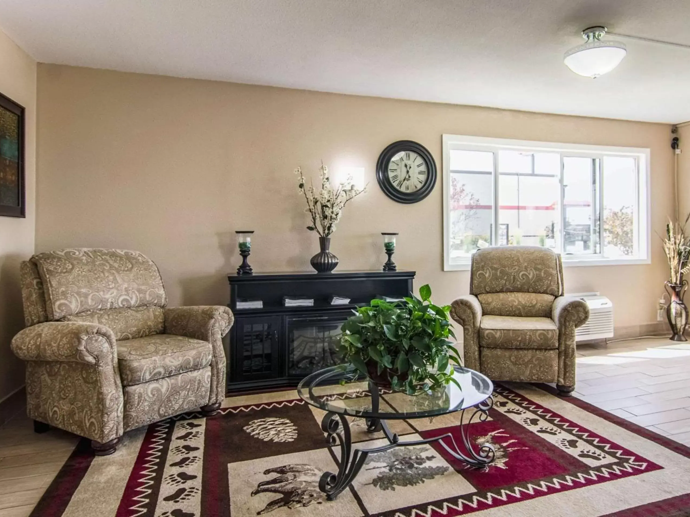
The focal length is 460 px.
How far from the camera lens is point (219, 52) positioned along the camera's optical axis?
3.19m

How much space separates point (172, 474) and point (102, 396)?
54cm

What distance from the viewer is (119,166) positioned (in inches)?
141

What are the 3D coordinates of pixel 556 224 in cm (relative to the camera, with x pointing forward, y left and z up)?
(485, -227, 36)

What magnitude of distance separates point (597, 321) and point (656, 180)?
1.88m

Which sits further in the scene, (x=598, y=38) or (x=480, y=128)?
(x=480, y=128)

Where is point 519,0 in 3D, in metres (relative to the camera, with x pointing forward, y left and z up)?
(2.46, -0.95, 1.40)

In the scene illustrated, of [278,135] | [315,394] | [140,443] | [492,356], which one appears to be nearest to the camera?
[315,394]

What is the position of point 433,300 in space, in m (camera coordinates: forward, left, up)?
(4.35, -0.85, -0.40)

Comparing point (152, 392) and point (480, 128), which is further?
point (480, 128)

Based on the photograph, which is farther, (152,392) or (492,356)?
(492,356)

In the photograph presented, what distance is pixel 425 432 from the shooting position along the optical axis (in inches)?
102

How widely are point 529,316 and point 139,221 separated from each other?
10.4 ft

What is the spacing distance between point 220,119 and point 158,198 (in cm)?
81

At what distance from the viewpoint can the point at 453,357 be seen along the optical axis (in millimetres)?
2044

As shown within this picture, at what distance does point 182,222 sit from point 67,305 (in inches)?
45.9

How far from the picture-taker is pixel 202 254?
148 inches

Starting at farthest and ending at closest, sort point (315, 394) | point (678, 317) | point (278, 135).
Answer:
point (678, 317) > point (278, 135) > point (315, 394)

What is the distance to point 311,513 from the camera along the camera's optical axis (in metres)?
1.84

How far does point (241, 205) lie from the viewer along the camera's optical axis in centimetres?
384

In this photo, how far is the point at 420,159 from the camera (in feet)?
14.0

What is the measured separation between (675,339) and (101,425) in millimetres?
5366

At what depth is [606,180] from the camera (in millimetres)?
5031
